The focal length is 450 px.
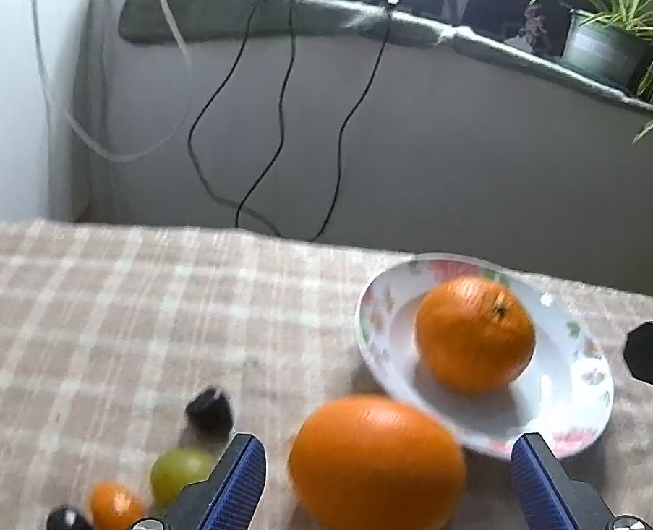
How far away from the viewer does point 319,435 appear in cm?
16.8

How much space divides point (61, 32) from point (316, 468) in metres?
0.548

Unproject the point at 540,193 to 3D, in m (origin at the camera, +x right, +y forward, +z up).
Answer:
(0.343, 0.662, 0.126)

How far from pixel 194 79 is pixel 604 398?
1.842ft

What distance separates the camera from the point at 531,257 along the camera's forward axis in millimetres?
739

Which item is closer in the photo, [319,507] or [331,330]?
[319,507]

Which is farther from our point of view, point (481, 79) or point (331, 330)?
point (481, 79)

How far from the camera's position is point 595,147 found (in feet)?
2.012

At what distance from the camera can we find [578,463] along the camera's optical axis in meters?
0.224

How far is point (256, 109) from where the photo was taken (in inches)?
21.75

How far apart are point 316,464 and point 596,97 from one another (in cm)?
67.3

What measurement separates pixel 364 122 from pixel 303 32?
15.1cm

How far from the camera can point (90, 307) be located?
0.896ft

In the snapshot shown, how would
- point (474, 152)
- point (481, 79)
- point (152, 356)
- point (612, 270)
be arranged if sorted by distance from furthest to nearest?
point (612, 270) → point (474, 152) → point (481, 79) → point (152, 356)

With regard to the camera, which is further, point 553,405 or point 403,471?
point 553,405

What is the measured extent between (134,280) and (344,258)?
6.67 inches

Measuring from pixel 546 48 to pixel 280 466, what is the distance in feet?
4.496

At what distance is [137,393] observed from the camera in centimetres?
22.7

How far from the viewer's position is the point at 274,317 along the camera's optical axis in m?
0.296

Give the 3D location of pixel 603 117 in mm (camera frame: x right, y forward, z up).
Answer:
(425, 582, 252)

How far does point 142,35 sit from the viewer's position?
0.485 meters

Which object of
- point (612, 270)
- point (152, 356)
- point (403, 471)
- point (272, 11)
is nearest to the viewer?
point (403, 471)

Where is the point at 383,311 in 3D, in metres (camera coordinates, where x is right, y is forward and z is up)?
(0.036, 0.280, -0.029)
